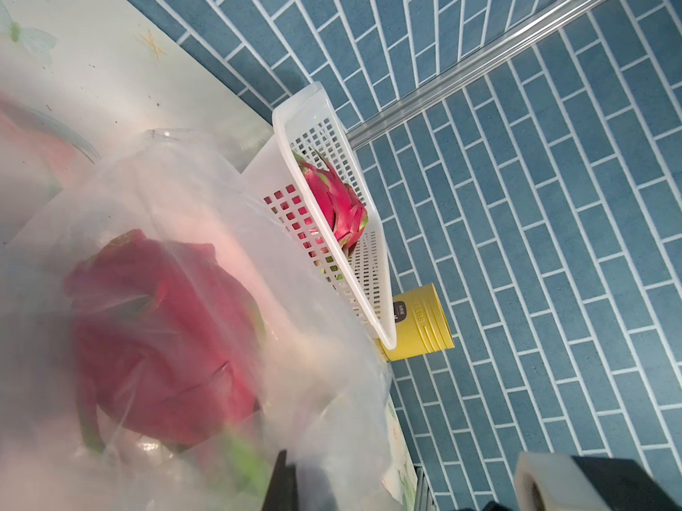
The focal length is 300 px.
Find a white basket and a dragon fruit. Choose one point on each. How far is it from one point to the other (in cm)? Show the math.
White basket: pixel (307, 126), depth ≈ 49.7 cm
Dragon fruit: pixel (343, 209), depth ≈ 39.1 cm
Gap in the image plane ≈ 16.1 cm
Depth gap = 49.7 - 39.1 = 10.6 cm
Distance = √(gap in the image plane² + depth gap²) = √(16.1² + 10.6²) = 19.3 cm
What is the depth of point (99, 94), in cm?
23.1
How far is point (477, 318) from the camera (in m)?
0.615
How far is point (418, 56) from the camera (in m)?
0.537
